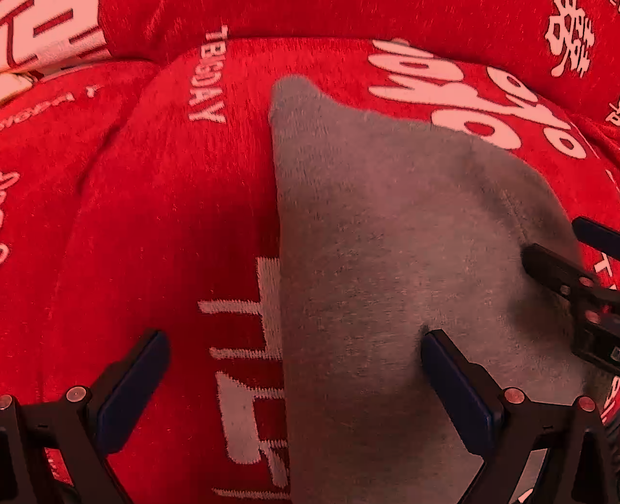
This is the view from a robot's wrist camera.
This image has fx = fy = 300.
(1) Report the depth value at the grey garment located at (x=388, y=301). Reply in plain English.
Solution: I'd estimate 11.7 cm.
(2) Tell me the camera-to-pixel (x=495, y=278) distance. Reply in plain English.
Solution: 13.1 cm.
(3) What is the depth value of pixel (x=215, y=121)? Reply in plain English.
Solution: It's roughly 22.9 cm from the lens.
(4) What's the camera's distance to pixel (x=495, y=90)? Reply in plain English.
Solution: 32.3 cm.
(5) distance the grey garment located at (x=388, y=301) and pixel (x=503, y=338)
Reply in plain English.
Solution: It's about 6.6 cm.
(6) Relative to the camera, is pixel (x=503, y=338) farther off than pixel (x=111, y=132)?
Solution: no
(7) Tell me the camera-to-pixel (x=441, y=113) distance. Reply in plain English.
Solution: I'd say 26.0 cm.
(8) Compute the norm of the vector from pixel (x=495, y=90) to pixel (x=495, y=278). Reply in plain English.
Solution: Looks like 35.4 cm.
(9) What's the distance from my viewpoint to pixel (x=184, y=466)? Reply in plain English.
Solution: It's about 12.5 cm away.
